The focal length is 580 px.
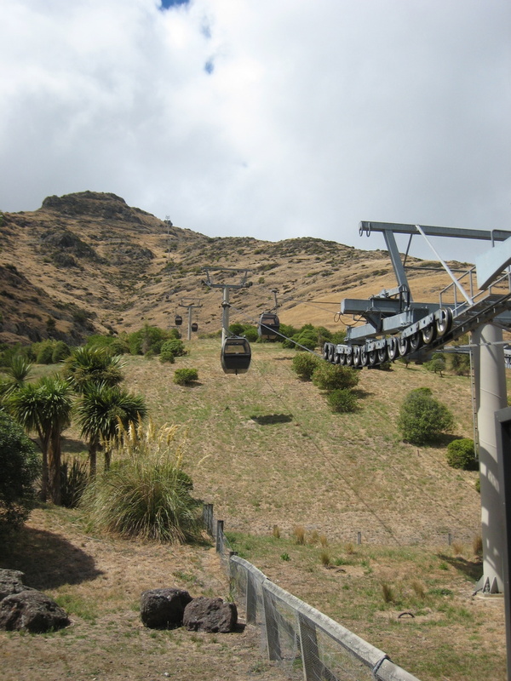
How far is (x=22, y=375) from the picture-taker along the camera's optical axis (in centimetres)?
2481

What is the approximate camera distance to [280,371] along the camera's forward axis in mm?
40969

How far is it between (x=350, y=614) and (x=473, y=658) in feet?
9.67

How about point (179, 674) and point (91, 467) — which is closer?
point (179, 674)

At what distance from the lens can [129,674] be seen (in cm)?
694

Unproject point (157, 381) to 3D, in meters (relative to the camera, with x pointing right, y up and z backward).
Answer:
(-6.26, -2.65, -37.38)

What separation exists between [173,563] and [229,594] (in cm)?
235

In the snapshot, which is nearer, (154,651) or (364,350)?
(154,651)

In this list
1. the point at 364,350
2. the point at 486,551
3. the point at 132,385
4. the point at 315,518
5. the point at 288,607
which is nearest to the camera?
the point at 288,607

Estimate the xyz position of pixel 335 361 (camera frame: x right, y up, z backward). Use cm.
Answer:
(248, -65, -1812)

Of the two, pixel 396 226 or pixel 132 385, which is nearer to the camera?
pixel 396 226

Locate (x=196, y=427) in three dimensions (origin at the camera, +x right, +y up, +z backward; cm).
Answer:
(-321, -473, -3156)

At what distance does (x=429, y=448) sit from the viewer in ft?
101

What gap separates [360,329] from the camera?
54.6ft

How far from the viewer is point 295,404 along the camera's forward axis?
117 feet

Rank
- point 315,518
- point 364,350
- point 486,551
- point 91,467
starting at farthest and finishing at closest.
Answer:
point 315,518
point 91,467
point 364,350
point 486,551

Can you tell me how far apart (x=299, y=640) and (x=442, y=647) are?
13.1 ft

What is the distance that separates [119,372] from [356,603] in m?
13.0

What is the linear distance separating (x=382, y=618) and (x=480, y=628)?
1.73m

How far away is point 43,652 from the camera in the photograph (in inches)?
301

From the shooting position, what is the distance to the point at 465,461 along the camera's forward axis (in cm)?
2853

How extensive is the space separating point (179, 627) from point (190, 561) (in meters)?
4.50

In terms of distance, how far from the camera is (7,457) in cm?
1275
